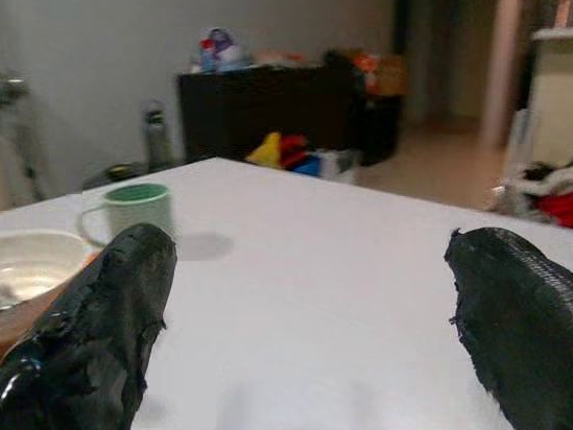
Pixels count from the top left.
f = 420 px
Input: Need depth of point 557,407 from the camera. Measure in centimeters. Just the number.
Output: 7
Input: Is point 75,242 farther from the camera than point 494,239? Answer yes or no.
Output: Yes.
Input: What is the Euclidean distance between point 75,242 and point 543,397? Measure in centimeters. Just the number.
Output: 37
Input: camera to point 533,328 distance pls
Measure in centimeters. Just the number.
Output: 7
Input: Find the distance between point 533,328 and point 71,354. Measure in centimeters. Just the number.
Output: 7
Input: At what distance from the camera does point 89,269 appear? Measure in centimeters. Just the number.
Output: 7
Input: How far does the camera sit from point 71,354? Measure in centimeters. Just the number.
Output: 6
